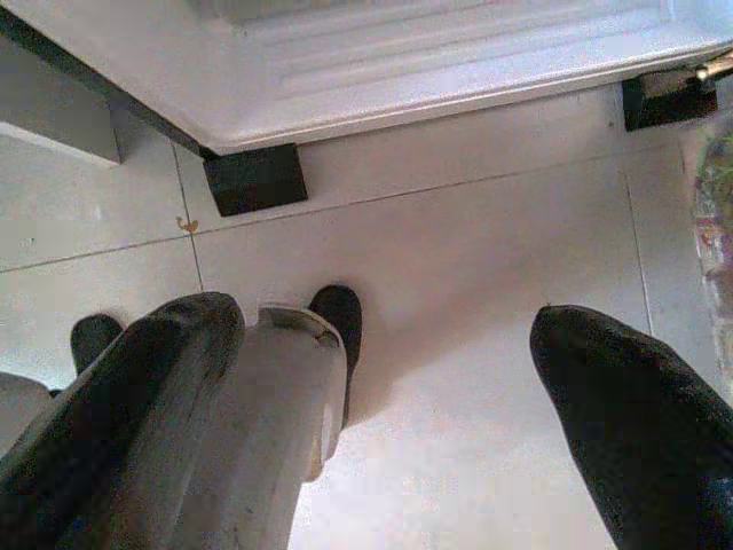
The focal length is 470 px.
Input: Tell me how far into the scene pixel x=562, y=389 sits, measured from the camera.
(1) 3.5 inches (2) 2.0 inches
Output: 1
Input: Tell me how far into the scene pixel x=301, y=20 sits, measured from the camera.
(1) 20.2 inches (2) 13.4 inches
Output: 1
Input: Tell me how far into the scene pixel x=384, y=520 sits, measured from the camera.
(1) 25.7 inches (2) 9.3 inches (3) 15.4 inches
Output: 1
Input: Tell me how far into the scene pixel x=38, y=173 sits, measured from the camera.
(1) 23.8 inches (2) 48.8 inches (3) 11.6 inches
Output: 1
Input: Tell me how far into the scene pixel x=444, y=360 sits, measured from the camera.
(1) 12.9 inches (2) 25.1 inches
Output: 2
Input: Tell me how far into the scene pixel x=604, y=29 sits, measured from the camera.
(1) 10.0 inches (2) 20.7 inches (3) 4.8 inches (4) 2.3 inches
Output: 2
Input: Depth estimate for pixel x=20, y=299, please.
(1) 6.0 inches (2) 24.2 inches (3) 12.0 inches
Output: 2
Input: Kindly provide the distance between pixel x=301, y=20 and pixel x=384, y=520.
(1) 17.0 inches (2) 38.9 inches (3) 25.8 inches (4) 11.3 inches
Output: 3
